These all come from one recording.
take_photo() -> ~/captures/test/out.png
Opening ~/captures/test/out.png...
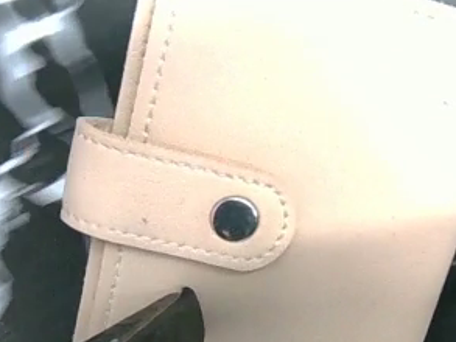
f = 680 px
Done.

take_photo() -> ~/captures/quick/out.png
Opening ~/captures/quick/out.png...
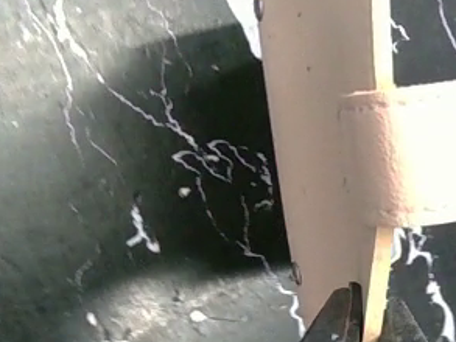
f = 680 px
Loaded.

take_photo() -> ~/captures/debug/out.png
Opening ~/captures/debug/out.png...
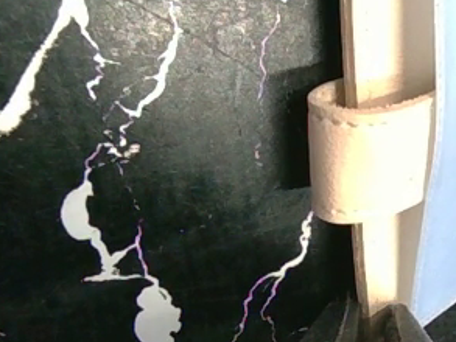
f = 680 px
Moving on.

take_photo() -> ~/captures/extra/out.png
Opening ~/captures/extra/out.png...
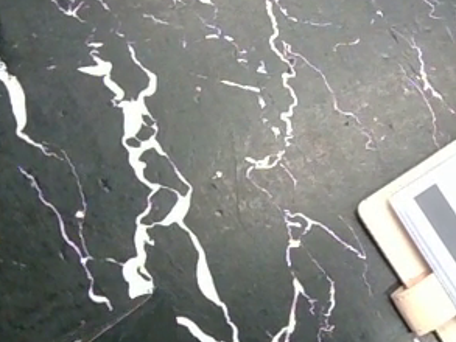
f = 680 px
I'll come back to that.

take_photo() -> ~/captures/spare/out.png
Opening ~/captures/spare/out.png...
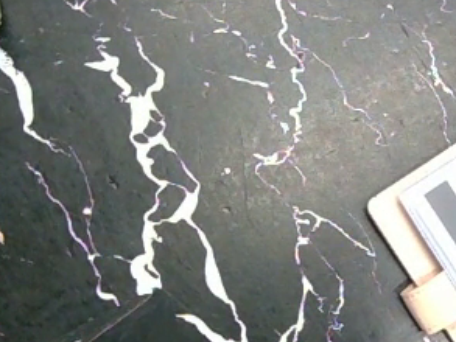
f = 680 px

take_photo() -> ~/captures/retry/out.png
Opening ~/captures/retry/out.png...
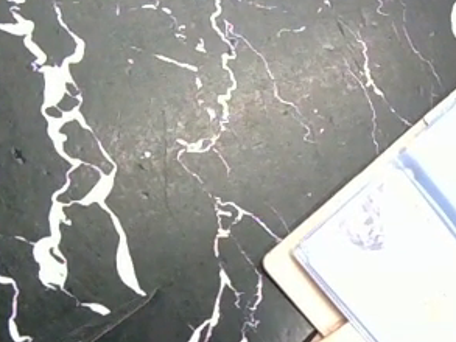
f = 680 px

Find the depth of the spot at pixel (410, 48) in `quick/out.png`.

It's about 27.6 centimeters away.

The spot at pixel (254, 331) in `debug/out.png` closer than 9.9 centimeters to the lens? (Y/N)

N

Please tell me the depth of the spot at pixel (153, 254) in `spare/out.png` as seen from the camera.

The camera is 30.0 centimeters from the spot at pixel (153, 254) in `spare/out.png`.

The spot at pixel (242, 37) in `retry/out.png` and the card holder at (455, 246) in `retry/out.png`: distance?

13.3 centimeters

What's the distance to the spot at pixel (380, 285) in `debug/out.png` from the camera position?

I'd say 13.8 centimeters.

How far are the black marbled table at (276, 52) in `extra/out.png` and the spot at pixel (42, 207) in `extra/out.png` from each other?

Somewhere around 12.2 centimeters.

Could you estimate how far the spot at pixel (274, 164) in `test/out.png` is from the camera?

The camera is 13.5 centimeters from the spot at pixel (274, 164) in `test/out.png`.

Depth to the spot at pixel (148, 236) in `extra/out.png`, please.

30.4 centimeters, roughly.

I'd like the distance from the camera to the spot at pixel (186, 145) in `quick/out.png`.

Maybe 23.7 centimeters.

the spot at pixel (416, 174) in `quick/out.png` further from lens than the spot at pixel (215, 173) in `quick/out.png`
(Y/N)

N

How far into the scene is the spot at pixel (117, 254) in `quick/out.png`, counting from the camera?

The camera is 22.6 centimeters from the spot at pixel (117, 254) in `quick/out.png`.

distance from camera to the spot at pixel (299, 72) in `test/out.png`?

It's roughly 13.1 centimeters from the lens.

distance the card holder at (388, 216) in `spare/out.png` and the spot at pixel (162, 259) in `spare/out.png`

It comes to 9.9 centimeters.

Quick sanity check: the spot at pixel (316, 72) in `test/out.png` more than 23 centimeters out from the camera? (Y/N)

N

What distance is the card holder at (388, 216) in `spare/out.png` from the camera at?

About 29.0 centimeters.

